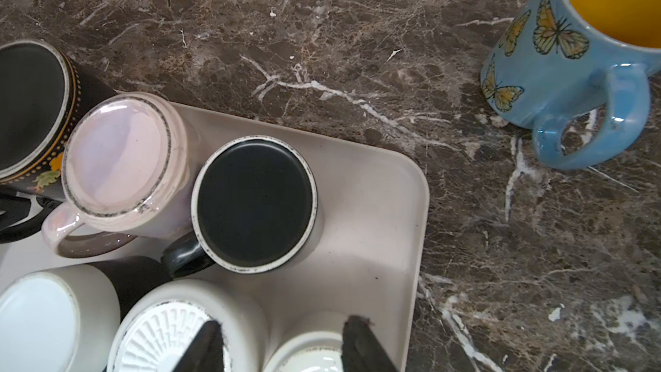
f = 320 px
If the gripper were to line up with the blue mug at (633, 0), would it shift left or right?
The answer is right.
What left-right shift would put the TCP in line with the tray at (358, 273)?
About 6.4 cm right, I think.
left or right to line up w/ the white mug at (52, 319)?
Left!
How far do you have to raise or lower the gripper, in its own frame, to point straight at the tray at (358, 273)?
Move 11.4 cm down.
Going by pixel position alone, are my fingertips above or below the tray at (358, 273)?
In the photo, the fingertips are below the tray at (358, 273).
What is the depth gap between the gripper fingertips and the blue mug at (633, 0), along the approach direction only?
17.4 cm forward.
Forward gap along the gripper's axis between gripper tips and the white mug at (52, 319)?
6.7 cm from the fingertips.
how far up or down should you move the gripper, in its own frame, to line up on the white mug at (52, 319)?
Go 7.9 cm down.
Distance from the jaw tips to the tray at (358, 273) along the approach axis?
The tray at (358, 273) is 13.1 cm ahead.
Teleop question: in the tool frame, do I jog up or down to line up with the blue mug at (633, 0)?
Move the gripper up.
